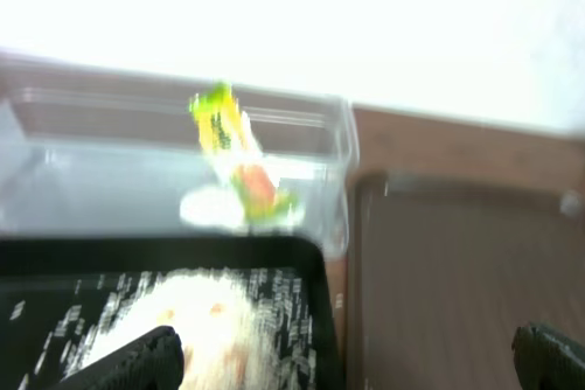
What's the approach-axis offset to the black tray at (30, 270) from the fingertips in meters? Leave out the unit.
=> 0.162
Could you tell me how far to the left or right the black tray at (30, 270) is from the fingers in meters? Leave out the unit. Count right as positive.
=> -0.236
